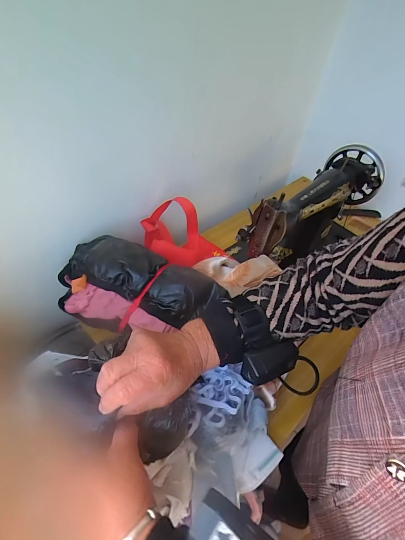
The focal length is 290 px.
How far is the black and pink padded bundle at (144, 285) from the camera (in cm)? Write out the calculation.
Edge pixels: (68, 260), (199, 315)
Actual span ≈ 23.6 cm
Apparent span = √((199 - 68)² + (315 - 260)²) = 142 px
Depth = focal length × actual span / apparent span = 290 × 23.6 / 142 = 48.2 cm
